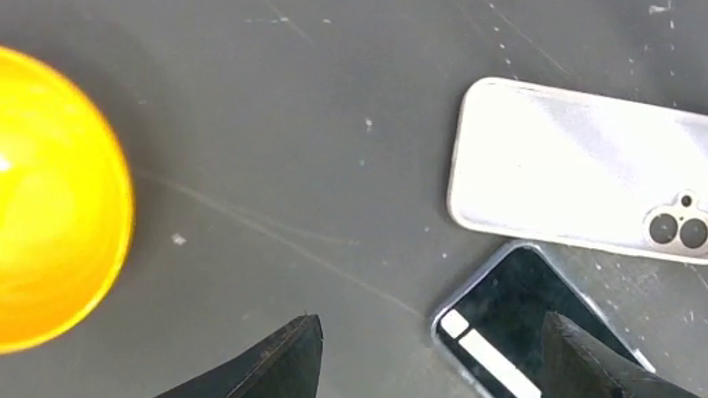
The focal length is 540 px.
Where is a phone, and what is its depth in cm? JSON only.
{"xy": [554, 165], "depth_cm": 28.3}
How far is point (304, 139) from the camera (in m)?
0.274
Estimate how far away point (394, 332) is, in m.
0.288
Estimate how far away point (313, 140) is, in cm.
27.5
